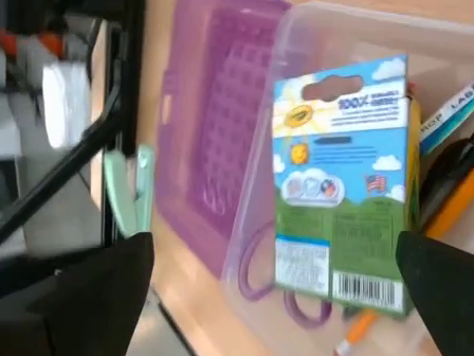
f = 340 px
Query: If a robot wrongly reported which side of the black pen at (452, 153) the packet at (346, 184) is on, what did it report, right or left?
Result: right
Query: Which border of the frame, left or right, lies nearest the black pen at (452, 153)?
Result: right
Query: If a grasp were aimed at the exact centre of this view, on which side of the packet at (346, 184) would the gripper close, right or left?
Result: left
